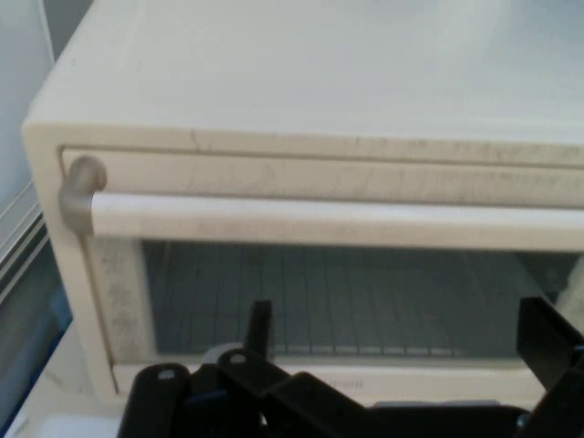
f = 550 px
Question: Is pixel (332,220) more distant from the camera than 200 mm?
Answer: yes

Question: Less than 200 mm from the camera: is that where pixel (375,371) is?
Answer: no

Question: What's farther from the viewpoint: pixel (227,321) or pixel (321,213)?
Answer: pixel (227,321)

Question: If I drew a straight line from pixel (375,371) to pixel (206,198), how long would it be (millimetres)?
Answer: 226 mm

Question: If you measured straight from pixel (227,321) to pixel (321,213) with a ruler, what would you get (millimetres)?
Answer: 166 mm

